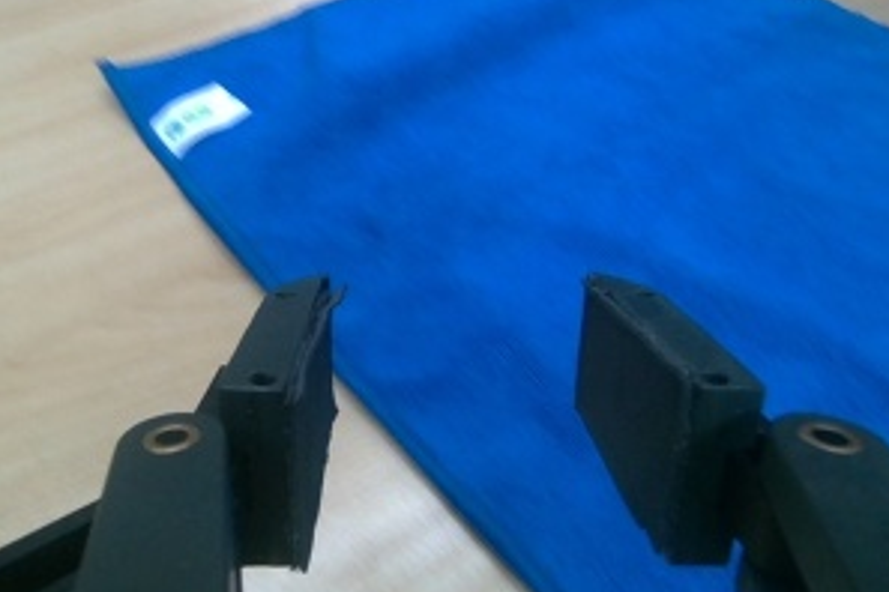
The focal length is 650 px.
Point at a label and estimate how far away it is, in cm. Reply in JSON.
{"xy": [205, 109], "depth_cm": 25.6}
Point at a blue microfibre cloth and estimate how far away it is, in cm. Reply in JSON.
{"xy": [588, 103], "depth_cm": 25.9}
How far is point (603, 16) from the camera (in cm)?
29.3
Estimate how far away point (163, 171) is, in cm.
23.8
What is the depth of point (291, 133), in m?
0.248
